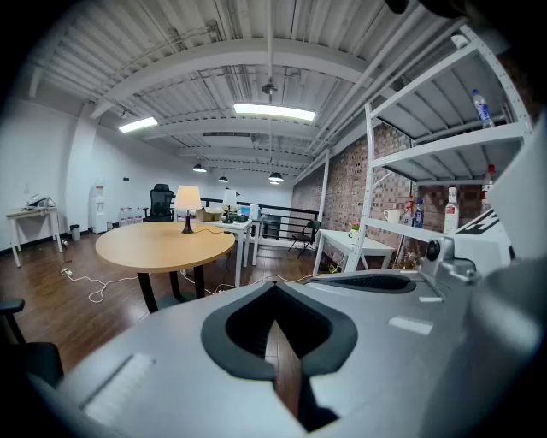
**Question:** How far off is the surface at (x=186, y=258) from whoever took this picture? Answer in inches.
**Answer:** 21.5 in.

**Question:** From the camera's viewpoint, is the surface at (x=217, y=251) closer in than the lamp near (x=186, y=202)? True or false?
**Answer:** True.

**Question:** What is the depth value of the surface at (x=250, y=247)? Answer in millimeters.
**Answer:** 2921 mm.

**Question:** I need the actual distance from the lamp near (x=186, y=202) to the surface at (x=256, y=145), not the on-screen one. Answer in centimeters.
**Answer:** 333.2 cm.

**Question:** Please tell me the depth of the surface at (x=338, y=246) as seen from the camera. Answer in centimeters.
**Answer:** 125.3 cm.

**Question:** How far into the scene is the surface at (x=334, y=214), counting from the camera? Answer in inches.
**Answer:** 101.8 in.

